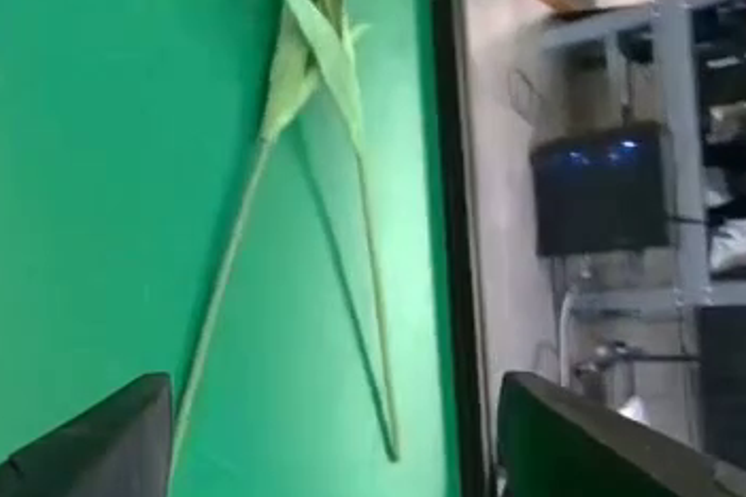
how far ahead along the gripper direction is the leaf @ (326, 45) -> About 0.282 m, forward only.
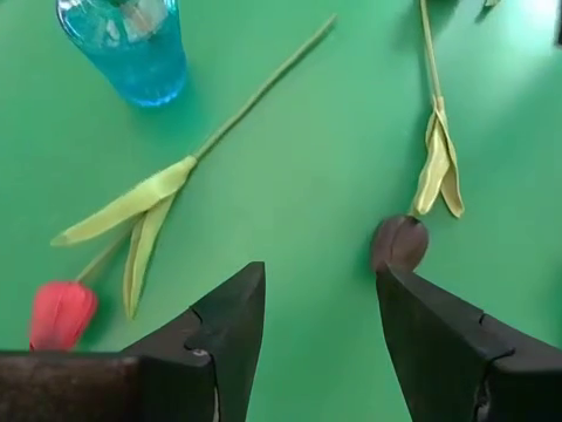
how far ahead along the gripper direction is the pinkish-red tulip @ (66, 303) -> About 0.093 m, forward only.
